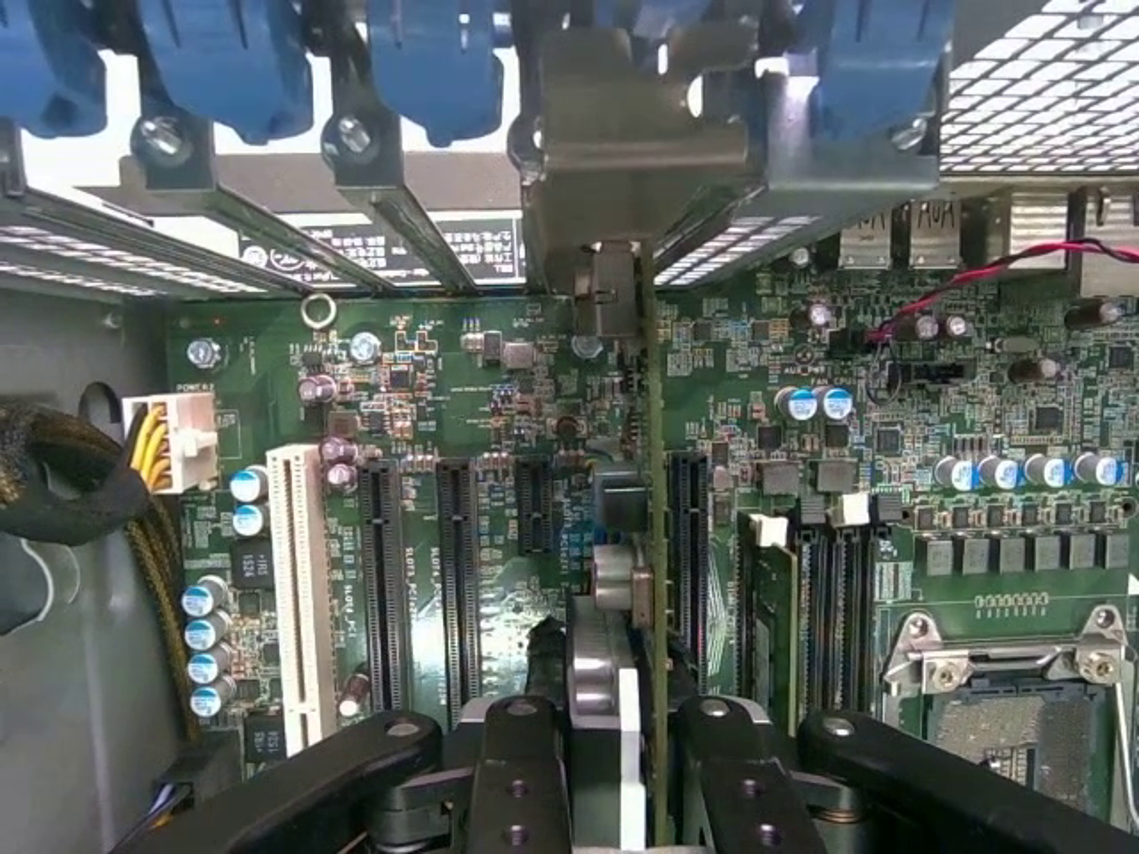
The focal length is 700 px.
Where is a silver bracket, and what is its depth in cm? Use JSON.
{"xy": [641, 143], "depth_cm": 7.4}
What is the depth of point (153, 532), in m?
0.175
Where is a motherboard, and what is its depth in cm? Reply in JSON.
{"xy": [855, 443], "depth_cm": 19.2}
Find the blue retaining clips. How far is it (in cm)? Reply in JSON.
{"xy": [428, 70], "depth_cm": 6.5}
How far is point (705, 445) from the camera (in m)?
0.190
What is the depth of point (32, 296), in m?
0.143
